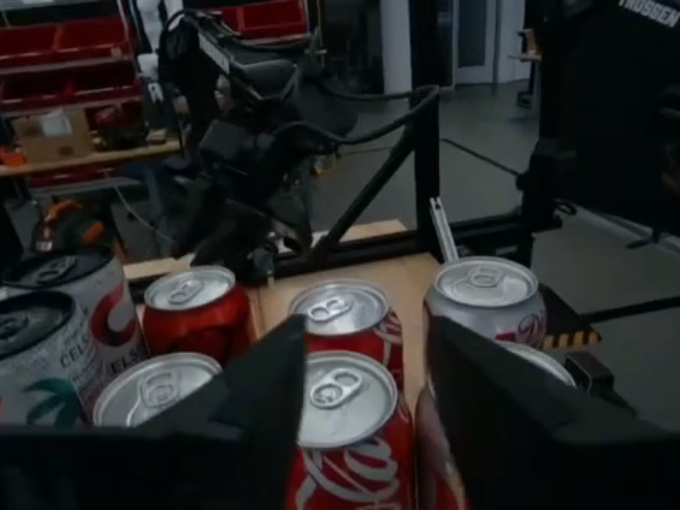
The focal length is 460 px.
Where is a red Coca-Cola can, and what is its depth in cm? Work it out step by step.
Pixel: (199, 320)
Edge pixels: (145, 315), (250, 315)
Span in pixels = 250 - 145 = 105 px
Actual span ≈ 6.0 cm
Depth = focal length * actual span / span in pixels = 460 * 6.0 / 105 = 26.3 cm
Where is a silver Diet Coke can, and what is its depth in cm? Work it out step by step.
Pixel: (485, 291)
Edge pixels: (435, 278), (546, 315)
Span in pixels = sqrt((546 - 435)^2 + (315 - 278)^2) = 117 px
Actual span ≈ 5.9 cm
Depth = focal length * actual span / span in pixels = 460 * 5.9 / 117 = 23.2 cm
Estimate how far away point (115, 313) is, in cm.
24.2
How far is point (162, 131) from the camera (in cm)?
280.0
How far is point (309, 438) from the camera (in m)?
0.162
